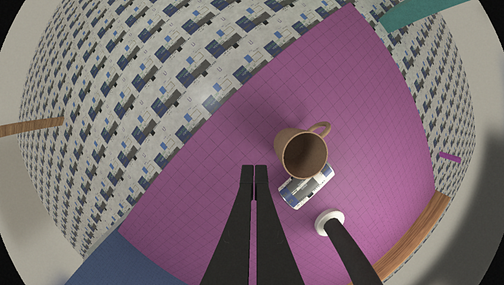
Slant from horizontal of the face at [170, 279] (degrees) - 90°
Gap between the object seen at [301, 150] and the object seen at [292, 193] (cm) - 1.0 cm
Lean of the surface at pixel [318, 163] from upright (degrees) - 0°
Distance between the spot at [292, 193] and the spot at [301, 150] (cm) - 10.1 cm
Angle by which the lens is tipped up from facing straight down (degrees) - 10°
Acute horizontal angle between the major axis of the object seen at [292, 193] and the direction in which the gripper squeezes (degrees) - 45°
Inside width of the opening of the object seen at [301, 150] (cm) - 7.6 cm
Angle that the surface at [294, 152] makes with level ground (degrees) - 0°
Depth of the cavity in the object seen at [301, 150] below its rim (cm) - 10.6 cm
